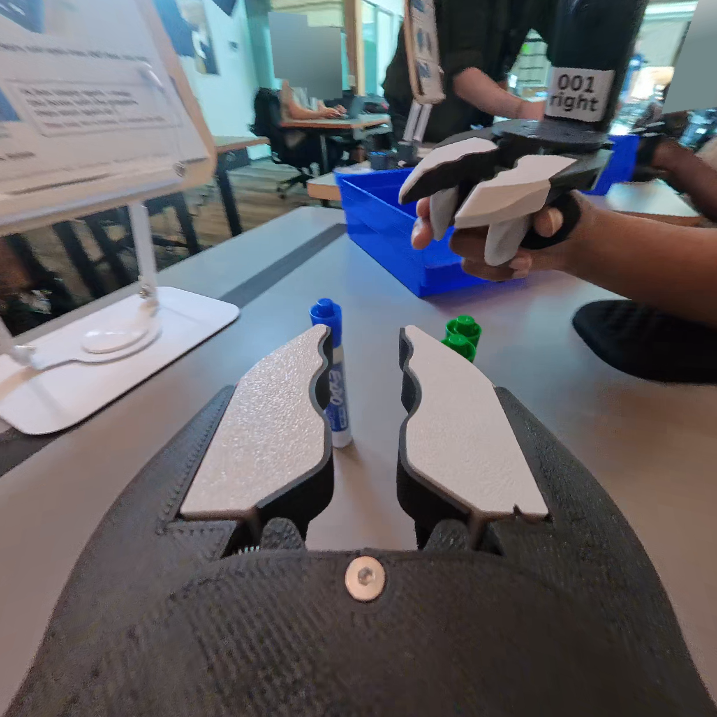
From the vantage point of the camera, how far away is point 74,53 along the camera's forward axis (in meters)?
0.264

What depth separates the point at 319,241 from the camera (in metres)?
0.610

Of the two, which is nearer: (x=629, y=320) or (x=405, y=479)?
(x=405, y=479)

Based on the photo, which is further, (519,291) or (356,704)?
(519,291)

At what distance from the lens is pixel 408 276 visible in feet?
1.429

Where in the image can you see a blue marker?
[336,370]

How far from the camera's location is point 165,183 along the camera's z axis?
0.313 meters

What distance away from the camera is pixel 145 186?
11.82 inches

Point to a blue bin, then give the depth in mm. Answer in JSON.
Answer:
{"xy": [382, 231], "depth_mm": 467}

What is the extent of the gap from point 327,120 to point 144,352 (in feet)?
11.578

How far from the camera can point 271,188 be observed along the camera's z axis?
424.4 cm

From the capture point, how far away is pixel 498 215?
168mm

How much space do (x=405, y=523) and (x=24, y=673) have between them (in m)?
0.199

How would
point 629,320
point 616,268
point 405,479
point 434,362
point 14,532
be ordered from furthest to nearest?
point 629,320, point 616,268, point 14,532, point 434,362, point 405,479

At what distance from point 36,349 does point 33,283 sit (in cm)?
167.2

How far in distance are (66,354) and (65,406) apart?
0.085 m

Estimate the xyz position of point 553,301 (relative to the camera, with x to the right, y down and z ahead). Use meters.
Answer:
(0.252, -0.075, 0.417)

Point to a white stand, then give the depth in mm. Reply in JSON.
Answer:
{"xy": [100, 355], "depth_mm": 346}

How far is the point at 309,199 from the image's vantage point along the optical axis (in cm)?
377.5

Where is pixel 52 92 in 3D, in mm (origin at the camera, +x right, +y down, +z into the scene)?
(-230, -202, 253)
